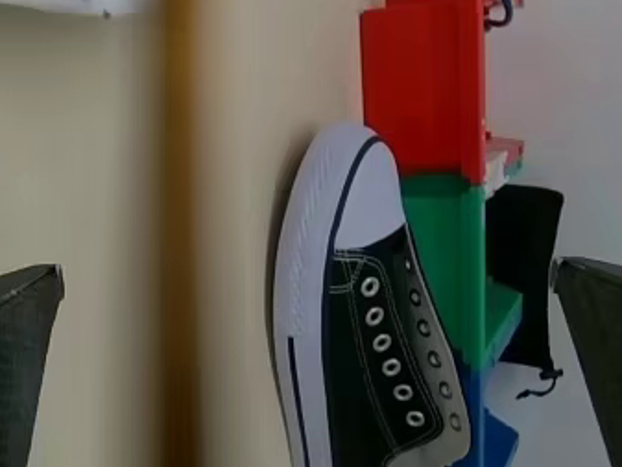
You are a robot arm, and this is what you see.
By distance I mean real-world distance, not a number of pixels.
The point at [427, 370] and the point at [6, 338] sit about 345 millimetres from each other.
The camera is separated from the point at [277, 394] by 382 millimetres.
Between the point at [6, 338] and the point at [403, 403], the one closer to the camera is the point at [6, 338].
